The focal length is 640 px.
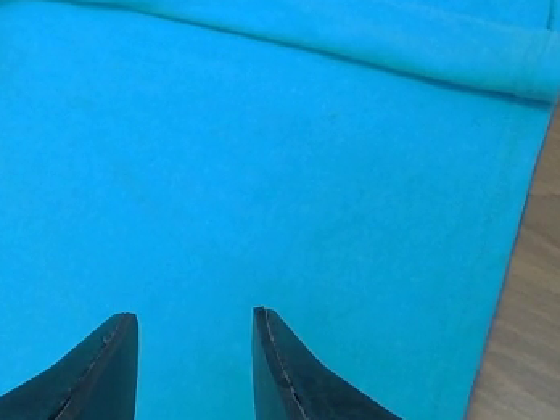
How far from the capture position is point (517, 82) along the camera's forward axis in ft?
0.920

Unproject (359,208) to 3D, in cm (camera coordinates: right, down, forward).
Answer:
(3.5, 0.0, 29.4)

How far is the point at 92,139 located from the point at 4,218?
0.066 metres

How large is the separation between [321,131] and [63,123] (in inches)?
5.69

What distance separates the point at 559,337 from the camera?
0.854 feet

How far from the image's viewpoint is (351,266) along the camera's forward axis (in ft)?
0.941

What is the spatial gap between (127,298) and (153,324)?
1.9 cm

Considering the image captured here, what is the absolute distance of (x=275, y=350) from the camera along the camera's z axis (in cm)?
11.3

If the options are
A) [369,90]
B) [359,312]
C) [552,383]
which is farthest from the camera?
[369,90]

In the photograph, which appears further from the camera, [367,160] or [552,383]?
[367,160]

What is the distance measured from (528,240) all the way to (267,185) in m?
0.116

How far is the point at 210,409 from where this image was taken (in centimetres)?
28.2

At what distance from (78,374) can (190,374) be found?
0.645ft

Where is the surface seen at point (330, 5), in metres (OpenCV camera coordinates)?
(0.024, -0.099, 0.318)

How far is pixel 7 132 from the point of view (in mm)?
354

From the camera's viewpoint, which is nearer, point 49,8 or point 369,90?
point 369,90

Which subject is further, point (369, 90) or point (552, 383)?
point (369, 90)

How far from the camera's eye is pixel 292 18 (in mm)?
323

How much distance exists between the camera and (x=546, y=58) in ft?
0.909

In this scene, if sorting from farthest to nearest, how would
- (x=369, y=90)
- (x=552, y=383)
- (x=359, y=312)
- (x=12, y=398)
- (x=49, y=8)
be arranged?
(x=49, y=8), (x=369, y=90), (x=359, y=312), (x=552, y=383), (x=12, y=398)

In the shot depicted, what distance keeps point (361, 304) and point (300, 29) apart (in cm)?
13.9

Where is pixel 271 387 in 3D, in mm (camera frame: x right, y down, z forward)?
(-1, 28, 101)

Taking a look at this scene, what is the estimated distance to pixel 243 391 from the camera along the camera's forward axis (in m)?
0.281
